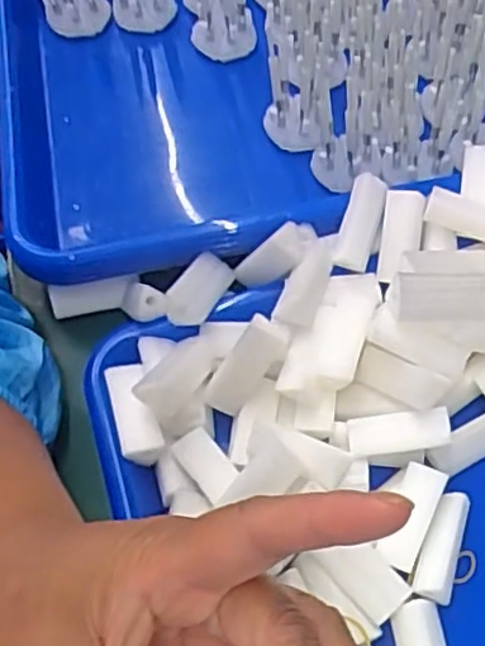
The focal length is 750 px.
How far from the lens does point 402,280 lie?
31.9 cm

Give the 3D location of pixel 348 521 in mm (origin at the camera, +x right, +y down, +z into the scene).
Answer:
(25, 47, 173)

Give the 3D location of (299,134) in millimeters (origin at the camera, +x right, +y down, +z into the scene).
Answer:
(35, -105, 436)

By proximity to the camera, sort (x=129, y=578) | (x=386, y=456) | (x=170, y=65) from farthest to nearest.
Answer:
(x=170, y=65) > (x=386, y=456) > (x=129, y=578)

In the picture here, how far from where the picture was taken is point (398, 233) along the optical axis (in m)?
0.377

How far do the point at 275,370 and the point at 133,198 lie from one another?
141mm

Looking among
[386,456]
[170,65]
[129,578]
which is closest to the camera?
[129,578]

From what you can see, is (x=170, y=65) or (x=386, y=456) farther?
(x=170, y=65)

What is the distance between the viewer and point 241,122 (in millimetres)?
458

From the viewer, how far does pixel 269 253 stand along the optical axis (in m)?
0.367

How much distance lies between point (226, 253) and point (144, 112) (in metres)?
0.131

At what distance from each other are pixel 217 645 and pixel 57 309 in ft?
0.736

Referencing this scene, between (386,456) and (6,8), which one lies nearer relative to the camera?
(386,456)

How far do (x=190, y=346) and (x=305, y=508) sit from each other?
0.608ft

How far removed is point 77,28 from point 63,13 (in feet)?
0.035

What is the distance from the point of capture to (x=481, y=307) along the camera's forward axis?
33.1 cm

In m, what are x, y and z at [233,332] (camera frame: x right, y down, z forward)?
(-0.002, 0.006, 0.361)

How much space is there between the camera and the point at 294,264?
1.193 feet

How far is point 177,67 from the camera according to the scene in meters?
0.494

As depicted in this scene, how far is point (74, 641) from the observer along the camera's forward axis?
204 mm

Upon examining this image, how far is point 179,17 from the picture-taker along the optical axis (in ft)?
1.637

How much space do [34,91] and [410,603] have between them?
1.185ft
